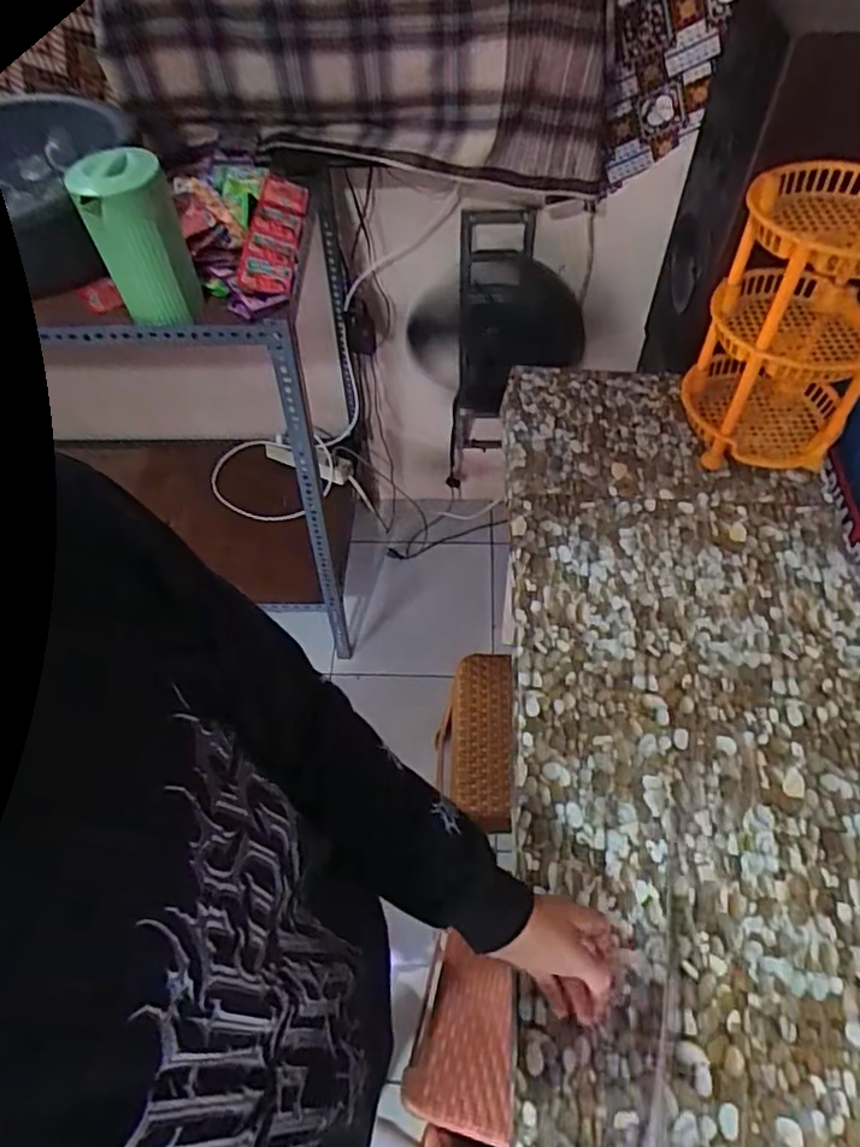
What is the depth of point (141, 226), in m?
0.813
